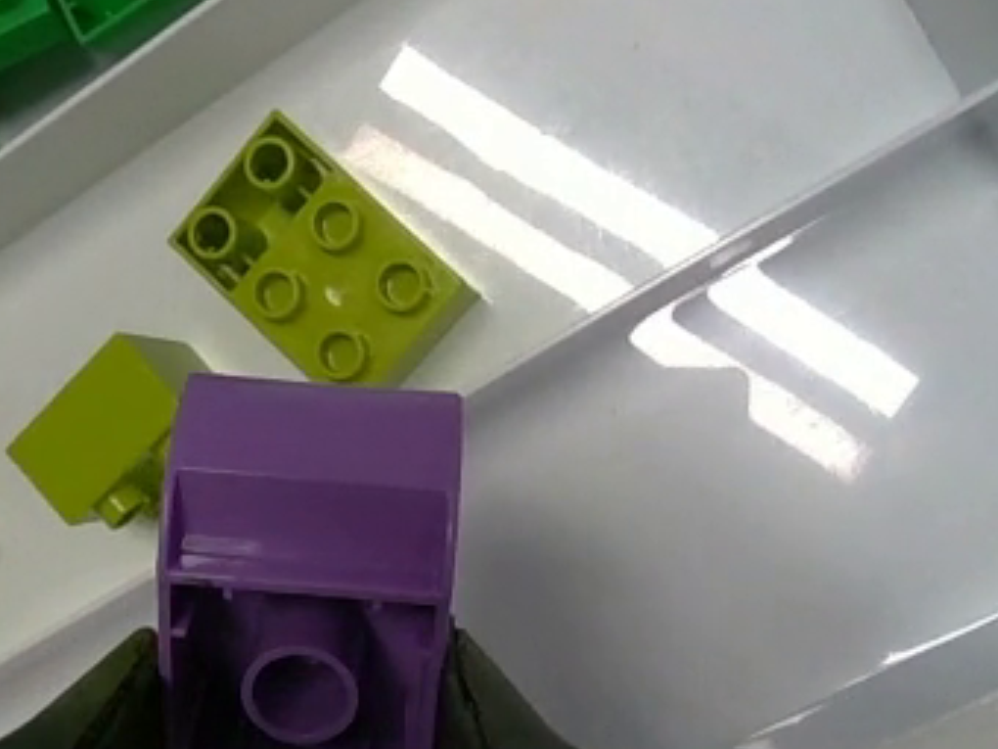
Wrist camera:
[request] If the image were wrongly displayed as its mirror image, which way would one look from the small green brick near (95, 450) to find the purple brick near (309, 494), right or left?
[reply] left
[request] When painting this scene from back to front, would the small green brick near (95, 450) be painted before the purple brick near (309, 494)?
[reply] yes
[request] Starting at the purple brick near (309, 494) and applying the offset to the small green brick near (95, 450) twice, on which side of the small green brick near (95, 450) do you land, left or right?
[reply] left
[request] If pixel size alone were used to judge real size, would that method overestimate or underestimate the purple brick near (309, 494) relative to the small green brick near (95, 450)?
[reply] overestimate
